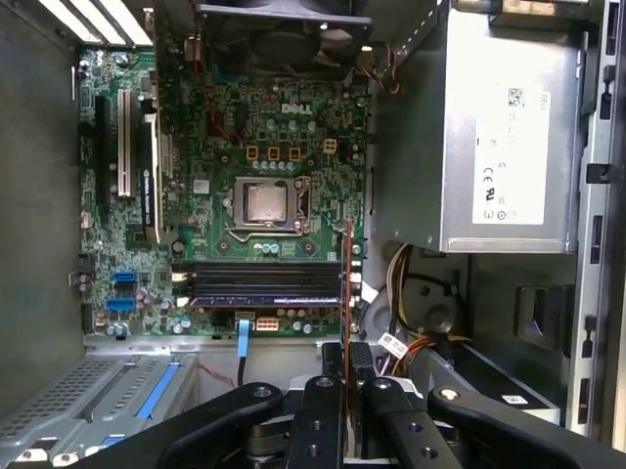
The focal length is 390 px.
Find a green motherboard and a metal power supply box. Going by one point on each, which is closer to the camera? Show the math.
Green motherboard: pixel (277, 146), depth ≈ 33.8 cm
Metal power supply box: pixel (479, 147), depth ≈ 21.0 cm
Compare the depths: 21.0 < 33.8
Closer to the camera: metal power supply box
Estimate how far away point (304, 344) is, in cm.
37.0
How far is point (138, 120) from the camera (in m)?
0.32
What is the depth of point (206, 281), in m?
0.33
